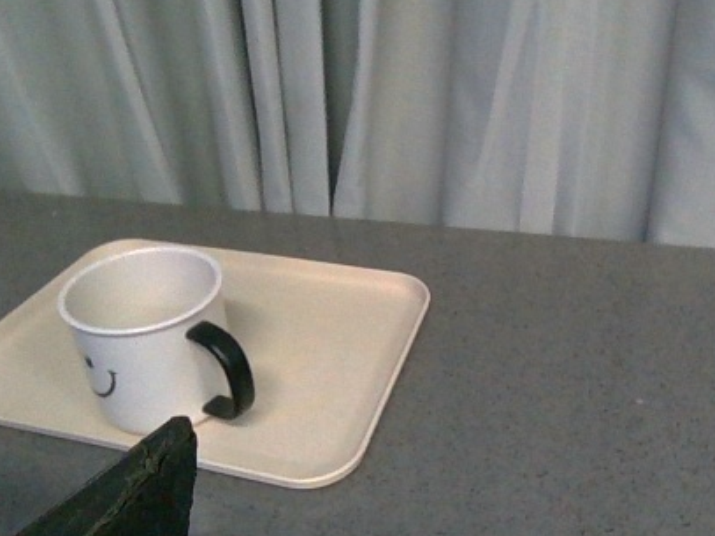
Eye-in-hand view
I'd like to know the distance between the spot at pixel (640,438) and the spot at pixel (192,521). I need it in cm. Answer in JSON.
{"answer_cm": 27}
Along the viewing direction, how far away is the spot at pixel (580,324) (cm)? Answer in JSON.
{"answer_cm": 53}
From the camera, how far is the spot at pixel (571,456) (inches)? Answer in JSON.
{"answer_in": 16}
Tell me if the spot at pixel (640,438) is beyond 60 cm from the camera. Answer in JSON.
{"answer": false}
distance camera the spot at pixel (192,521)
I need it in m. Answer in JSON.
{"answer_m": 0.39}
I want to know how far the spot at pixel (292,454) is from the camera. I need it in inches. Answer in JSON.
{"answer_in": 17}
